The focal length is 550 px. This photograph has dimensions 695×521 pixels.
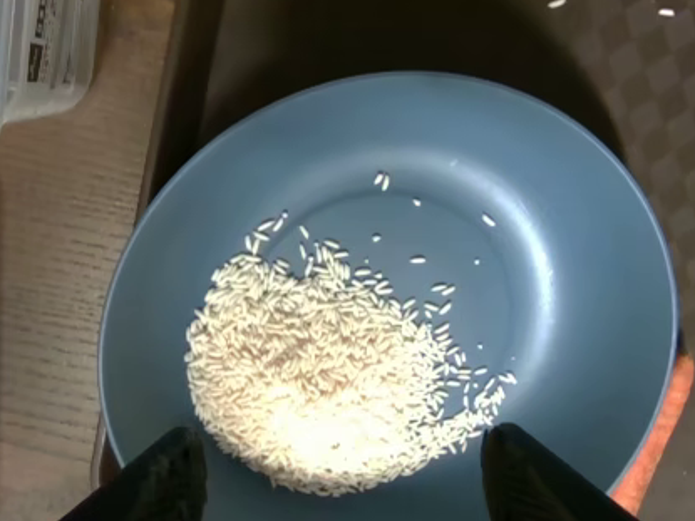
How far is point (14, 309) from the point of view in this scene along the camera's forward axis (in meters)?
0.21

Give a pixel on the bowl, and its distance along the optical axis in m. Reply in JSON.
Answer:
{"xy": [561, 260], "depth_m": 0.218}

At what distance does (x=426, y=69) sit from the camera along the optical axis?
0.21 meters

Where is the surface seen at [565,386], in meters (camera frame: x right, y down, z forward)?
(0.093, 0.054, 0.231)

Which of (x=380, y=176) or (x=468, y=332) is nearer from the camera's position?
(x=380, y=176)

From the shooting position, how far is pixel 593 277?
0.21 metres

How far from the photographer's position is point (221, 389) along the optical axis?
220mm

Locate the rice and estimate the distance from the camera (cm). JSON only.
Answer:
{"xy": [327, 344], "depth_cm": 22.2}

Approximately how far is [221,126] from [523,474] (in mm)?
166

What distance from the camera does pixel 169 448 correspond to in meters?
0.08

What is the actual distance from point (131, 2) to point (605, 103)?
185 millimetres

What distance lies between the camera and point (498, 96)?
16.5cm

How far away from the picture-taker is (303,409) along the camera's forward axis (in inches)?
8.94

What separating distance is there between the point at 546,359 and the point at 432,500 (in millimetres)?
82

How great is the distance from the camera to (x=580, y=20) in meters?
0.21

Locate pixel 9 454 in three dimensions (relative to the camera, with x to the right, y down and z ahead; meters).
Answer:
(-0.144, 0.083, 0.228)

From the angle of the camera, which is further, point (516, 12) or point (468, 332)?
point (468, 332)

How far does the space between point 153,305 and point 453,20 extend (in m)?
0.15

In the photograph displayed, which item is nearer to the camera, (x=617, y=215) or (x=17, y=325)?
(x=617, y=215)
